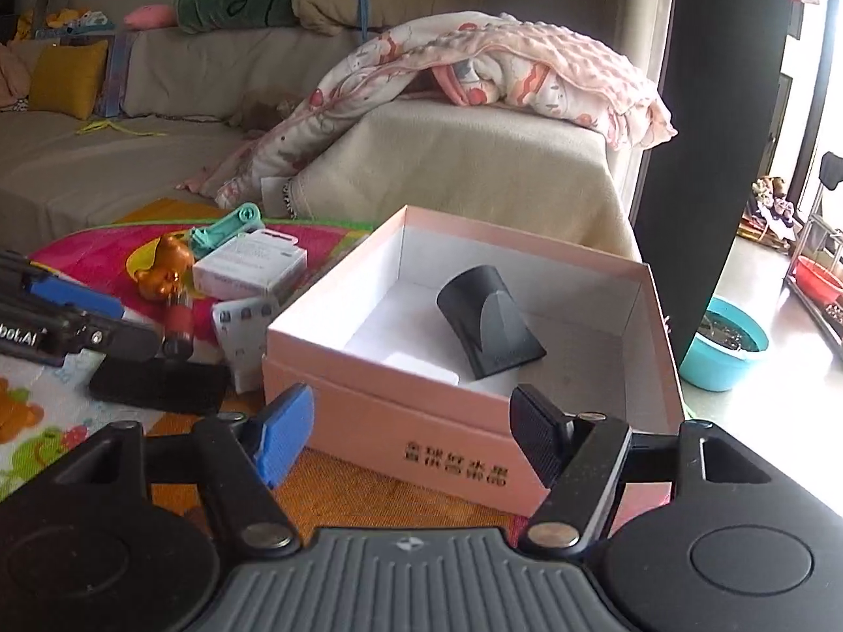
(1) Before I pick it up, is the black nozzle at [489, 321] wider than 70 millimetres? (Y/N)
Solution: N.
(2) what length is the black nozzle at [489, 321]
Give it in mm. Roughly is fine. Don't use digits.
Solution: Seventy-three millimetres.
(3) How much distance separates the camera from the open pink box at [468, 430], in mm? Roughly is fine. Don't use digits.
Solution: One hundred ninety-six millimetres.
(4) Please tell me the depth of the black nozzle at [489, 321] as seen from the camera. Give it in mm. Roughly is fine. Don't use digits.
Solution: Three hundred eleven millimetres.
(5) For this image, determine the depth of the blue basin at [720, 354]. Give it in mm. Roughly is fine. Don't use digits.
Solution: One thousand seventy-nine millimetres.
